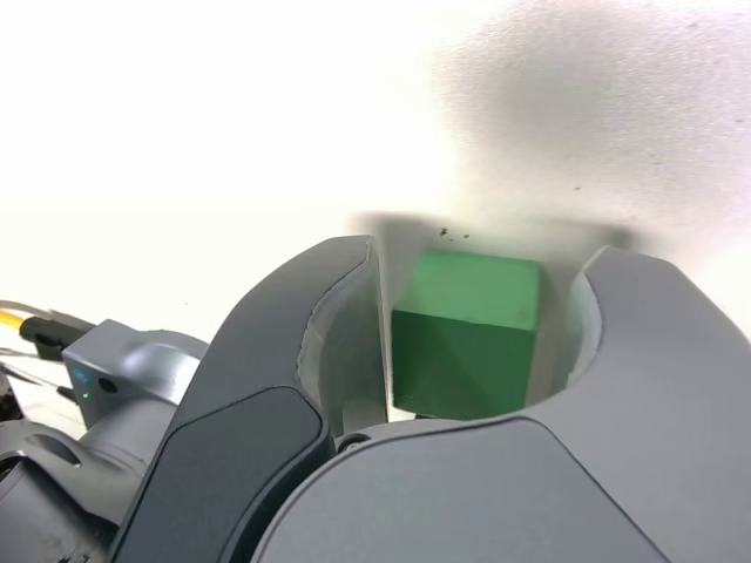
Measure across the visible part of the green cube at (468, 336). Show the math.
Physical size ≈ 3.7 cm
Edges: (392, 328), (534, 344)
Apparent size = √((534 - 392)² + (344 - 328)²) = 143 px
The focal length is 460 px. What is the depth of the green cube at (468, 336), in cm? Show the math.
Depth = focal length · physical size / apparent size = 460 · 3.7 / 143 = 11.9 cm
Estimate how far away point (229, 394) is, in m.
0.075
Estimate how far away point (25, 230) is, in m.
0.230
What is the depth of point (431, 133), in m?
0.141
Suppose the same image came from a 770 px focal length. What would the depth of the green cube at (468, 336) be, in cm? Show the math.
Depth = focal length · physical size / apparent size = 770 · 3.7 / 143 = 19.9 cm
